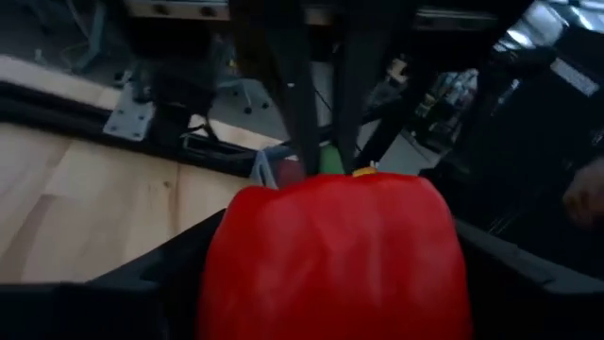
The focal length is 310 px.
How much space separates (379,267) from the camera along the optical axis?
0.213ft

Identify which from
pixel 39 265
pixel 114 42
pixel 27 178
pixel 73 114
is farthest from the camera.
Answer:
pixel 114 42

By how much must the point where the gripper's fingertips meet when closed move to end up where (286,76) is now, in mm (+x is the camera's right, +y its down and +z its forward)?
(-17, -55, 3)

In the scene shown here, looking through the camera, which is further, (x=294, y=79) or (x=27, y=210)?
(x=27, y=210)

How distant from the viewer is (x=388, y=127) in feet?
1.841

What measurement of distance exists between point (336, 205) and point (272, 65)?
2.94 inches

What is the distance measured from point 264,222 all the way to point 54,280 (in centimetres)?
30.5

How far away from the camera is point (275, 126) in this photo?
2.768 metres

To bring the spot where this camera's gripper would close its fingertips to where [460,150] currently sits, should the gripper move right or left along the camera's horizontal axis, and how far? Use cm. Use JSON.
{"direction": "right", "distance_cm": 33.2}

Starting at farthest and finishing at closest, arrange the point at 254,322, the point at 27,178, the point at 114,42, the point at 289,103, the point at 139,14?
the point at 114,42 → the point at 27,178 → the point at 139,14 → the point at 289,103 → the point at 254,322

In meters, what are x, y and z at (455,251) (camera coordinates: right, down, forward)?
(0.036, 0.019, 0.073)

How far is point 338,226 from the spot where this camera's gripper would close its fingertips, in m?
0.043

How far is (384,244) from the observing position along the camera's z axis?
0.220 feet

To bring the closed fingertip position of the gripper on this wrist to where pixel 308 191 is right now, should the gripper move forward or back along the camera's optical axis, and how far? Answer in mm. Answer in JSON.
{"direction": "back", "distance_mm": 37}

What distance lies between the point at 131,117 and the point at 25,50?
7.390ft

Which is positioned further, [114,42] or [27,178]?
[114,42]

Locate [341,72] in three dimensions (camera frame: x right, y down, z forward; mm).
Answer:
(14, -38, 115)

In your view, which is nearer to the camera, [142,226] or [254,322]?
[254,322]

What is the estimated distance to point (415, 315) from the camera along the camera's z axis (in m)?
0.064

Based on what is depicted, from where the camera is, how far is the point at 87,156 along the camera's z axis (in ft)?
1.324

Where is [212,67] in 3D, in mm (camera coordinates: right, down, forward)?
(-123, -141, 408)

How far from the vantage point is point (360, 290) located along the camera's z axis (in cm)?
6.3

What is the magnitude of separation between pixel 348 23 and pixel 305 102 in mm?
35

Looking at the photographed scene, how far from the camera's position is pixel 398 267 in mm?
66

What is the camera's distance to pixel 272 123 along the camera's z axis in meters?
2.793

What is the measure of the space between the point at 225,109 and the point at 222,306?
2.658 metres
